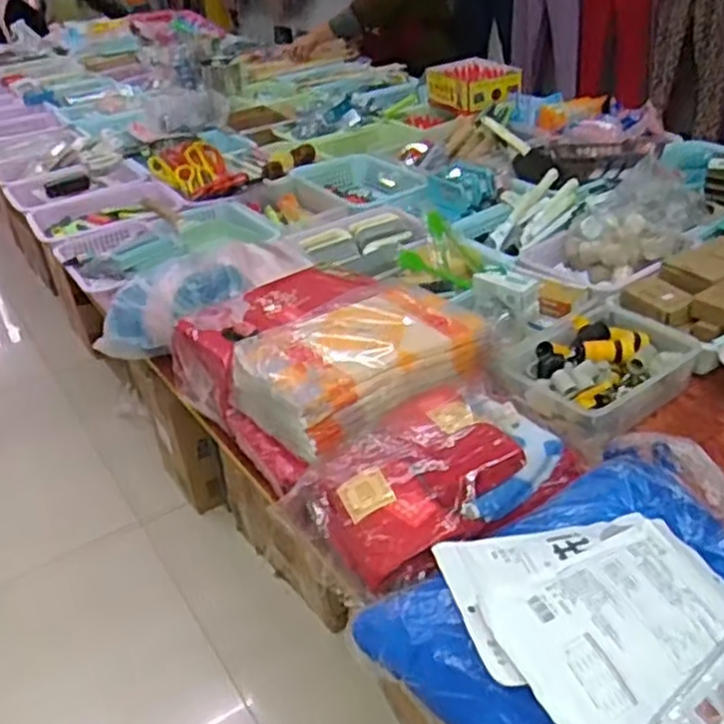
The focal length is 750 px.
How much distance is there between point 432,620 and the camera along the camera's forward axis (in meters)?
0.76

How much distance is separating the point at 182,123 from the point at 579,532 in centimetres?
189.1

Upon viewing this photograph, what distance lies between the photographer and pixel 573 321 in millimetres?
1207

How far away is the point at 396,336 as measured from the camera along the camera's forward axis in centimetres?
111.9

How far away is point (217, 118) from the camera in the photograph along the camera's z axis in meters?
2.36

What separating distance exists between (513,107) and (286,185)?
0.71 meters

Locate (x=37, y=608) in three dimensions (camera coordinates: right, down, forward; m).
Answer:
(-0.678, 0.516, 1.571)

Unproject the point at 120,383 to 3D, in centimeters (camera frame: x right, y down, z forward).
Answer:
(-71.4, 6.3, 222.2)

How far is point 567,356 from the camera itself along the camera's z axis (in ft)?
3.86

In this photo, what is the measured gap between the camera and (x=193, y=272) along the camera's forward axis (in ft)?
4.37

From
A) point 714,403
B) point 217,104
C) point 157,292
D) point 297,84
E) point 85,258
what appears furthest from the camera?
point 297,84

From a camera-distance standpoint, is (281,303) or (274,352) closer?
(274,352)

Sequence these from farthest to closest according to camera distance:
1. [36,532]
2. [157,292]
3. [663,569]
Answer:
[36,532], [157,292], [663,569]

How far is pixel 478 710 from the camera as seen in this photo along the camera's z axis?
0.70 meters

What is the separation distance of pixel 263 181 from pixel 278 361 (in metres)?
1.02

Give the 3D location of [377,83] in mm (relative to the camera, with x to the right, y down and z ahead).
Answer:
(53, -962, 2597)

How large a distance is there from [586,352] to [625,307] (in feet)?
0.57

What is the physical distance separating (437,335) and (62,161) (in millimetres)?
1607

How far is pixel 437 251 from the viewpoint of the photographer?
1.42 m

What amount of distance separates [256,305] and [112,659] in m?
0.76

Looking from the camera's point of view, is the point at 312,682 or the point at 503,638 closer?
the point at 503,638

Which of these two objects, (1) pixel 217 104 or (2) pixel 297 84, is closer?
(1) pixel 217 104

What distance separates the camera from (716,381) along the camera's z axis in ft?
3.86
